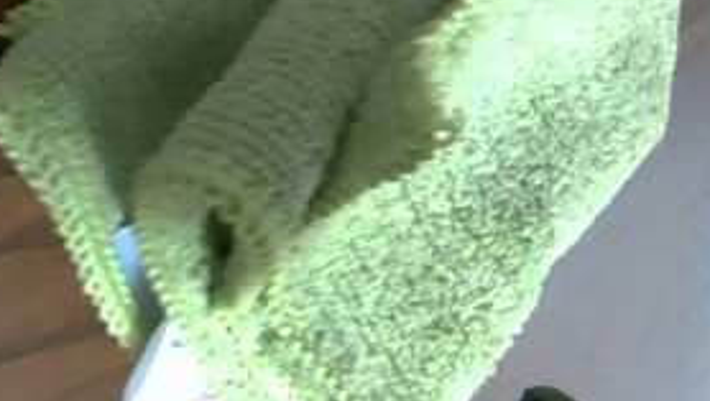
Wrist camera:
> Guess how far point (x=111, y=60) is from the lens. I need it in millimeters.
Approximately 107 millimeters
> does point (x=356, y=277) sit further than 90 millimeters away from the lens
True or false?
True
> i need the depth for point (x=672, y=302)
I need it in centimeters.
Approximately 38.2 centimeters
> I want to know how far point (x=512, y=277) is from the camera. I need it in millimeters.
Approximately 148 millimeters
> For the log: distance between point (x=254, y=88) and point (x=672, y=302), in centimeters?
Approximately 32.0 centimeters
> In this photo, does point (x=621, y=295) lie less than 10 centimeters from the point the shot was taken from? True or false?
False
